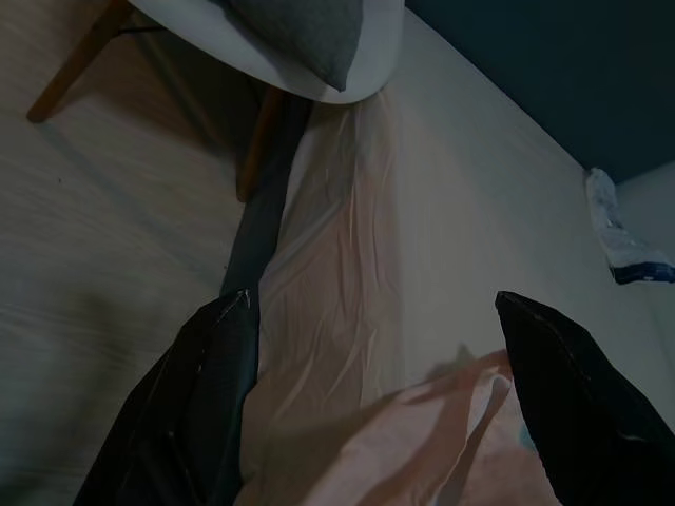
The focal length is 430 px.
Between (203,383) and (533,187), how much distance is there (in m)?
0.89

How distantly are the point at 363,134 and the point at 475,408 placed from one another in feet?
1.25

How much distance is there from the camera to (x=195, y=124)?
0.91 m

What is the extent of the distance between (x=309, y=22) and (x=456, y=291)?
13.53 inches

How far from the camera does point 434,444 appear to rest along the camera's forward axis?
0.36 m

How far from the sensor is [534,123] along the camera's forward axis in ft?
3.40

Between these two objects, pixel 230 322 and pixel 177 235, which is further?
pixel 177 235

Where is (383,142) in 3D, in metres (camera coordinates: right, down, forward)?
(0.047, -0.137, 0.568)

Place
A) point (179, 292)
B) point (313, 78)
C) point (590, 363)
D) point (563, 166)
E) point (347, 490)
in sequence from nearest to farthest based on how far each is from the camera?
point (590, 363) → point (347, 490) → point (313, 78) → point (179, 292) → point (563, 166)

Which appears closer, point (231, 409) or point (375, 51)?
point (231, 409)

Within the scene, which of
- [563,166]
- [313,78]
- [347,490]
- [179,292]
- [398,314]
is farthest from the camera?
[563,166]

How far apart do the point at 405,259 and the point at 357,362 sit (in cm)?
12.6

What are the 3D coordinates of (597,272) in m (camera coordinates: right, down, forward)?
(0.529, 0.058, 0.906)

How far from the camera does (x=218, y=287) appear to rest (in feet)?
2.67

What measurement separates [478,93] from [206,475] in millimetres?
916

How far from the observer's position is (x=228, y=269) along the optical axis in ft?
2.72

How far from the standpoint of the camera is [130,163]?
2.619ft

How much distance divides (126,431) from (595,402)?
3.06 inches

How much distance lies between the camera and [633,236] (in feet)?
3.61

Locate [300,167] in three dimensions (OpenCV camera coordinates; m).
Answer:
(-0.079, -0.129, 0.697)

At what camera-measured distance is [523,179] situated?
841mm

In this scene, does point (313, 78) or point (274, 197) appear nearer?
point (313, 78)

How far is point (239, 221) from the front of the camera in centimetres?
88.8
